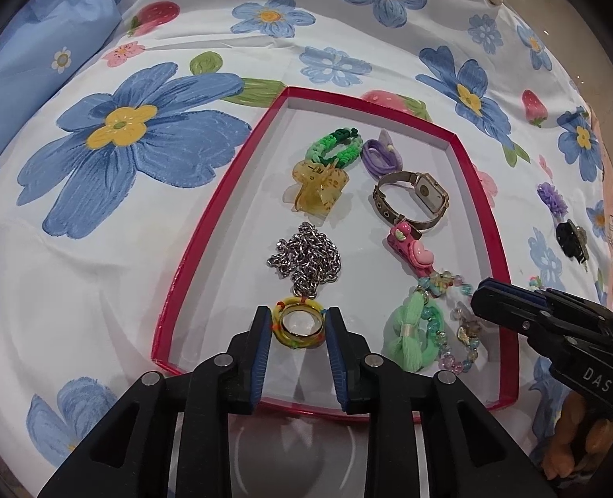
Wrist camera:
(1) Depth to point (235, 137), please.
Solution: That's 0.196 meters.
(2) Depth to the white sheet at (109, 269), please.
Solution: That's 0.115 meters.
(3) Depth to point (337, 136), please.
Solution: That's 0.218 meters.
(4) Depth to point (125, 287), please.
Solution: That's 0.114 meters.
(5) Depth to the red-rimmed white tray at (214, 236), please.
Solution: That's 0.141 meters.
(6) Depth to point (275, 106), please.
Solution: That's 0.212 meters.
